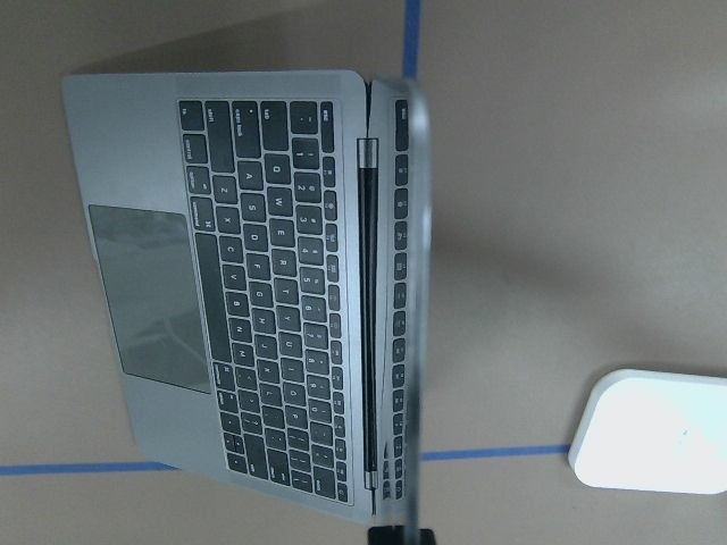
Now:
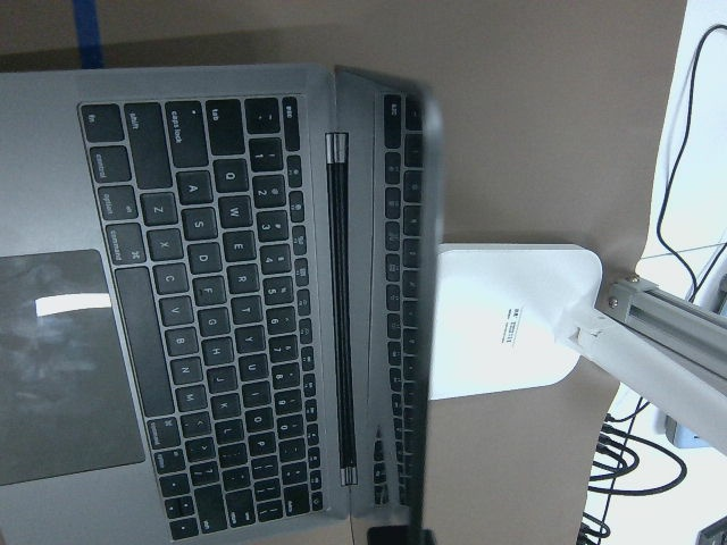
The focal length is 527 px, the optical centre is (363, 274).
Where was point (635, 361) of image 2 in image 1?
out of view
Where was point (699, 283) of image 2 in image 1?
out of view
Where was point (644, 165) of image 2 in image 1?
out of view
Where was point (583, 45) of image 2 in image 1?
out of view
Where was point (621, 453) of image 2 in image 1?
out of view
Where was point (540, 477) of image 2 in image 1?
out of view
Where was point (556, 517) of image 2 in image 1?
out of view
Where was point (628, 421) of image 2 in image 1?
out of view
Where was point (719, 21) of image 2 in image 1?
out of view
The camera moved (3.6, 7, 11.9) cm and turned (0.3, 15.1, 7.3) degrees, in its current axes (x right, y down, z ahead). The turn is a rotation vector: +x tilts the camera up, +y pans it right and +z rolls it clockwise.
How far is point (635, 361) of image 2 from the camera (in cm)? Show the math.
Match in image 1: out of view, so can't triangulate
Depth ≈ 35.6 cm
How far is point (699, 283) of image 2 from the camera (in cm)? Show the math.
Match in image 1: out of view, so can't triangulate
Depth ≈ 68.3 cm
